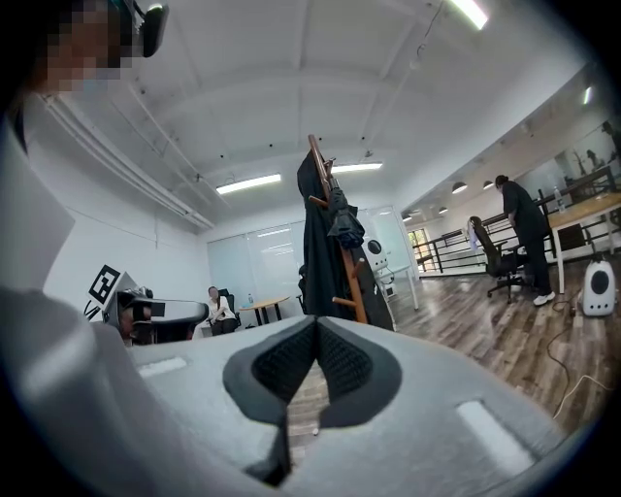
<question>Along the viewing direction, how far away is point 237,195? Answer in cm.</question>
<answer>351 cm</answer>
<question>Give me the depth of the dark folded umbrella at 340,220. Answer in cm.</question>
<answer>49 cm</answer>
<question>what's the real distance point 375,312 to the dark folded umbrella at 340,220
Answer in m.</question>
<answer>0.37 m</answer>
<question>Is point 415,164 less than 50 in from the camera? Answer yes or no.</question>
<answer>No</answer>
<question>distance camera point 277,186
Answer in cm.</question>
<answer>382 cm</answer>
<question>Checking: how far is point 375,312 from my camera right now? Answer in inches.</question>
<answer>20 in</answer>
